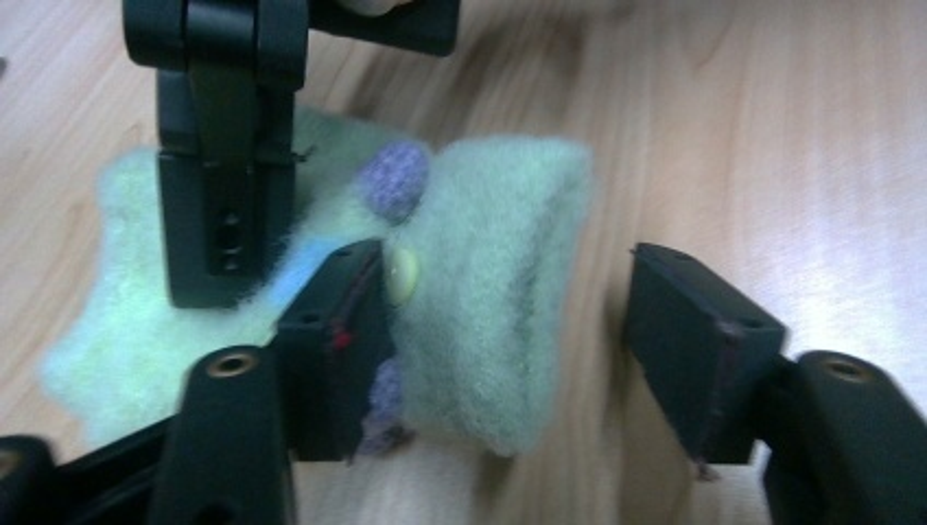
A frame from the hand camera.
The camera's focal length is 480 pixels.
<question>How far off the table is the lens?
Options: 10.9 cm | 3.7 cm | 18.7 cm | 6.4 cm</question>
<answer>10.9 cm</answer>
